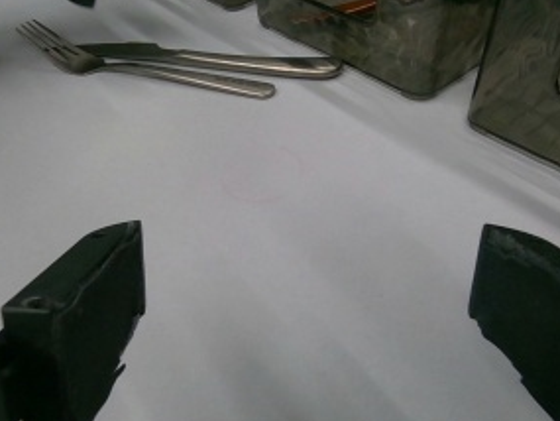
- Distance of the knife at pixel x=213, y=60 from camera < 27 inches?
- Yep.
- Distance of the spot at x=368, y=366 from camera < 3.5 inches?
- Nope.
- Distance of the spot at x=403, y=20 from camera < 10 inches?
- Yep.
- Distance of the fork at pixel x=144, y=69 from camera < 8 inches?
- Nope.
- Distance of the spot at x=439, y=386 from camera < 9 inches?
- Yep.
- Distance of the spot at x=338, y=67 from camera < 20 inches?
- Yep.
